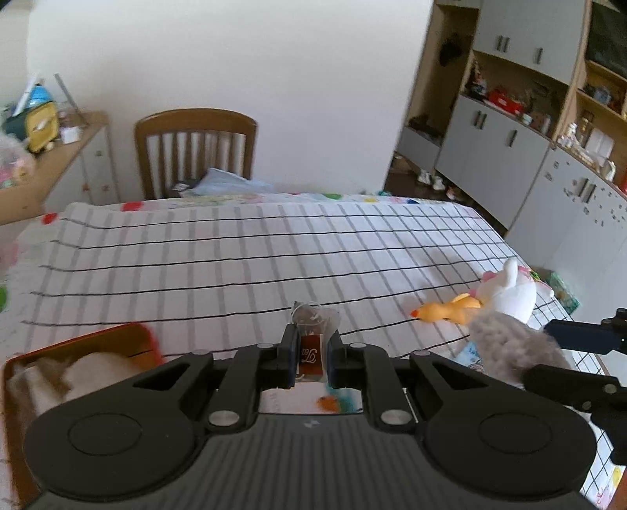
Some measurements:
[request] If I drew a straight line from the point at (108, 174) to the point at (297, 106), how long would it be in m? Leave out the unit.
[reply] 0.77
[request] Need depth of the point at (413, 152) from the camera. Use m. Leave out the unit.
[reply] 2.77
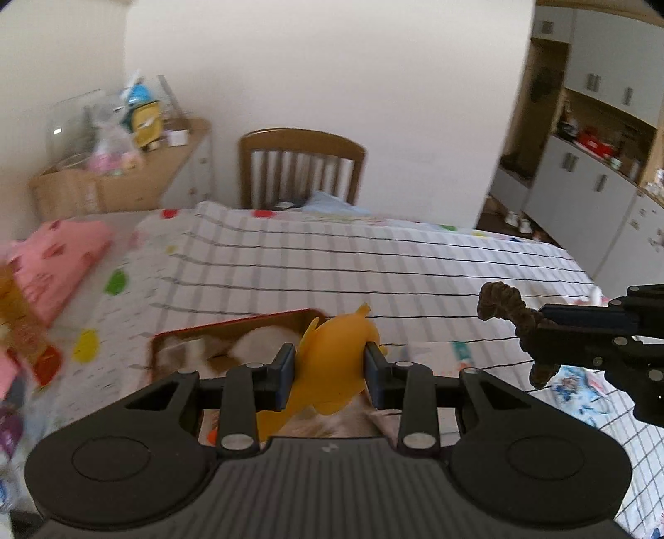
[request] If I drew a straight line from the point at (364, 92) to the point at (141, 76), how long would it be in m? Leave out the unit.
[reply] 0.85
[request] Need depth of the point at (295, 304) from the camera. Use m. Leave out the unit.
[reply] 0.41
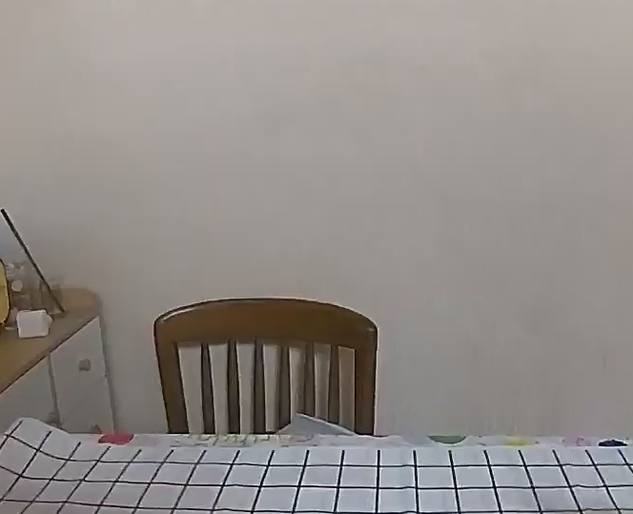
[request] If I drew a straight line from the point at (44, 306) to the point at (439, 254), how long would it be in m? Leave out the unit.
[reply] 0.79
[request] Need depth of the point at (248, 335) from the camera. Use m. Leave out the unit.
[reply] 1.36
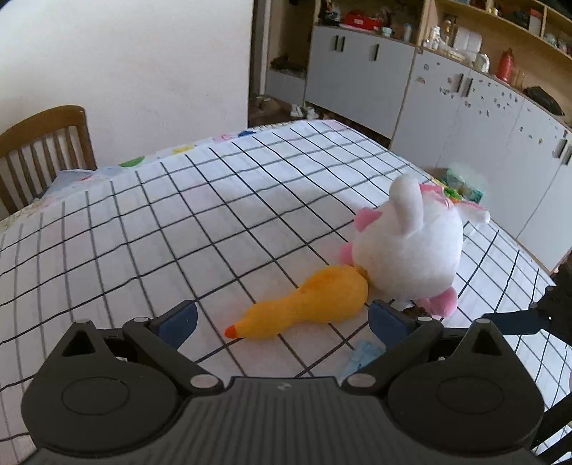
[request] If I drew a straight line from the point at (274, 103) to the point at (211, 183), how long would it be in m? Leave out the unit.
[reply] 2.61
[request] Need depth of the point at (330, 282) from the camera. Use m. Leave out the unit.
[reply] 0.19
